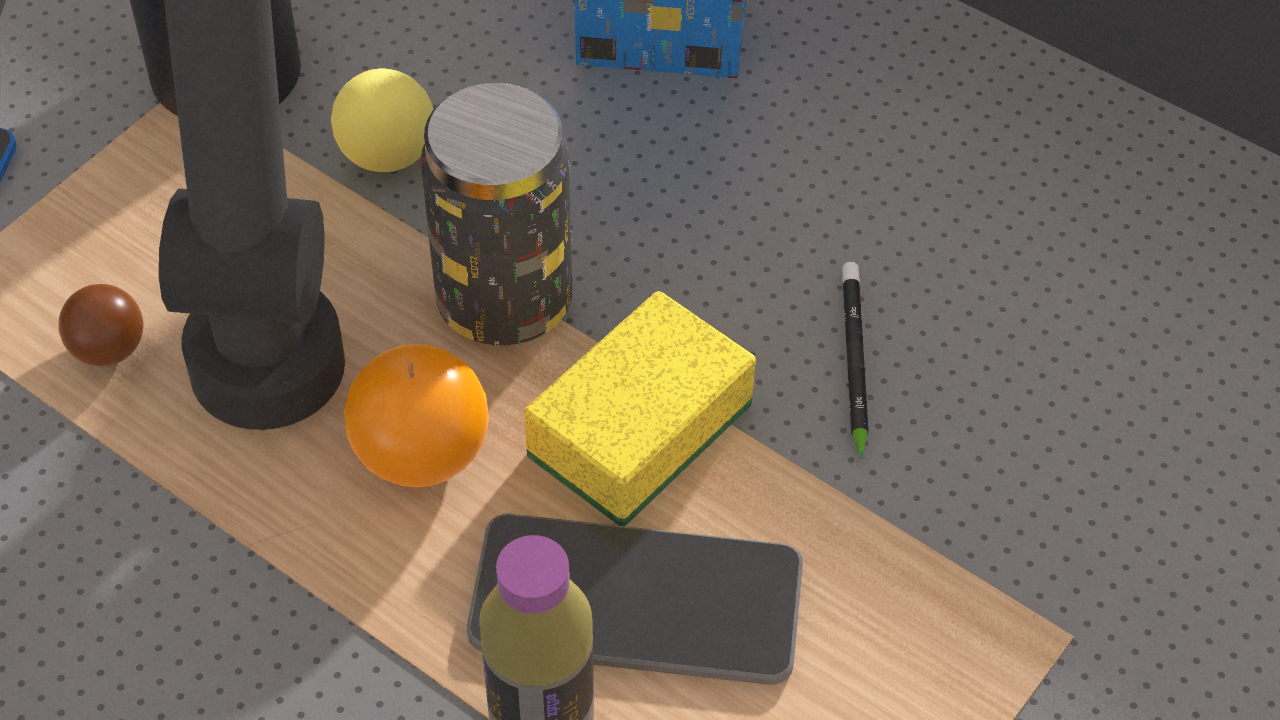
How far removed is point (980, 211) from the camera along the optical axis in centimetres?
119.8

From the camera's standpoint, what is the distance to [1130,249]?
1.182 meters

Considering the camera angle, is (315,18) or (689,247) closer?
(689,247)

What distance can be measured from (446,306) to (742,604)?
0.747ft

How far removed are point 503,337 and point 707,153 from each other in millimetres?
181

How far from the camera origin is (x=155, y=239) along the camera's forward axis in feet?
3.866

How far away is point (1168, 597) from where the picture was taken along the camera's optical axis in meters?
1.051

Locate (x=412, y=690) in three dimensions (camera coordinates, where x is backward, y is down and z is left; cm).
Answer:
(-101.7, 15.6, 10.7)

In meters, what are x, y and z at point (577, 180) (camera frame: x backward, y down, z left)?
(-1.209, -0.101, 0.035)

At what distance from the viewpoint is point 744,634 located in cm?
102.5

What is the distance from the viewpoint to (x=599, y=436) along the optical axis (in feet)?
3.455

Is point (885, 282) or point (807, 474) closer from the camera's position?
point (807, 474)

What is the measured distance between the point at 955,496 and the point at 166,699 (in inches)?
15.69

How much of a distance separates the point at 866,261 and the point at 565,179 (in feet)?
0.651

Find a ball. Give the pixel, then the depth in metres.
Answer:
[100,325], 1.095 metres

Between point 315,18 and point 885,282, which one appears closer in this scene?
point 885,282

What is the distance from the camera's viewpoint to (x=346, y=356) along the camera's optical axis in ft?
3.714

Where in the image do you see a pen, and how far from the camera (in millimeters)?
(855, 355), 1126 millimeters

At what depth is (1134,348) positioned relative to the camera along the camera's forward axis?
44.95 inches
